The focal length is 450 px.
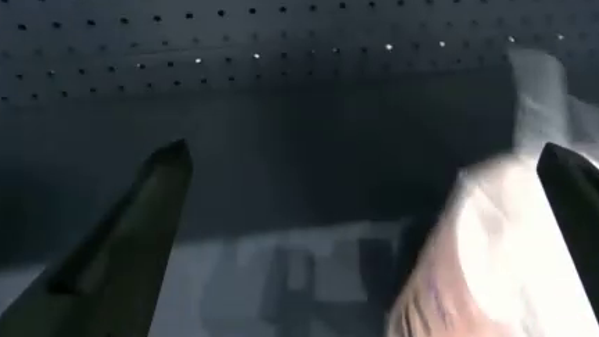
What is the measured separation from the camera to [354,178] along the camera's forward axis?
0.377 meters

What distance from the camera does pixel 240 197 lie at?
36.8 centimetres

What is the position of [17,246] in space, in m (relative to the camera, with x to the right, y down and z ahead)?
(-0.207, 0.057, 0.348)

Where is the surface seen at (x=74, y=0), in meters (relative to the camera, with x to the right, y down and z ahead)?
(-0.170, -0.128, 0.358)

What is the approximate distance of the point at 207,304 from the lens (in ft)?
1.051

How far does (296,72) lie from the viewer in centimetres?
41.9

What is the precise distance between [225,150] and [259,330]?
15.4 cm

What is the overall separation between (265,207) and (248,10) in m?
0.163

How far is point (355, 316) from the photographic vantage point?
315 mm

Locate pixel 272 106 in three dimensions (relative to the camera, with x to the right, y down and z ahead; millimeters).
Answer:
(-23, -56, 414)

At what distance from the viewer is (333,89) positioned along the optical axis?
0.423 meters

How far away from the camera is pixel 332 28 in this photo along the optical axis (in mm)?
394

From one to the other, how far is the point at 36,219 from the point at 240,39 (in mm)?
215

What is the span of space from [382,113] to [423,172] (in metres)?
0.069

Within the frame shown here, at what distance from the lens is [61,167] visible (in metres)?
0.386

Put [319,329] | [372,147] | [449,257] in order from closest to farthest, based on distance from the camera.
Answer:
[449,257] < [319,329] < [372,147]

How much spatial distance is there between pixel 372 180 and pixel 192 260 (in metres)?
0.155

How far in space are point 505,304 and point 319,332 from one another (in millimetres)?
183

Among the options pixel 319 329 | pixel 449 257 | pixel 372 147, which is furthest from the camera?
pixel 372 147

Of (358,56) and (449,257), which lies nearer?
(449,257)

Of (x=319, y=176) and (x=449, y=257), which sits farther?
(x=319, y=176)

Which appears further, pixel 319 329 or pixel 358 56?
pixel 358 56

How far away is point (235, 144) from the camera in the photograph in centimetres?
39.4
